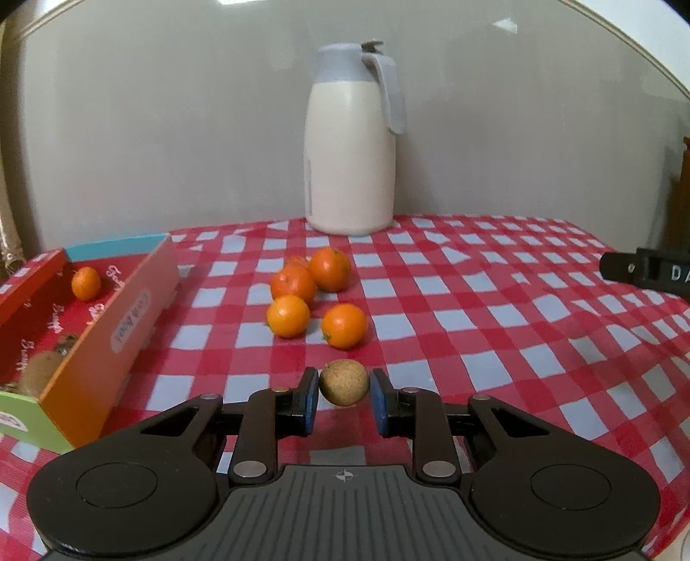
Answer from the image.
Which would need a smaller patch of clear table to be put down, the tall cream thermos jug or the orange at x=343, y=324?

The orange

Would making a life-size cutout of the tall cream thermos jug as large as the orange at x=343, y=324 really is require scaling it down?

Yes

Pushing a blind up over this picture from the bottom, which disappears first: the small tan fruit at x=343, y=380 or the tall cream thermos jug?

The small tan fruit

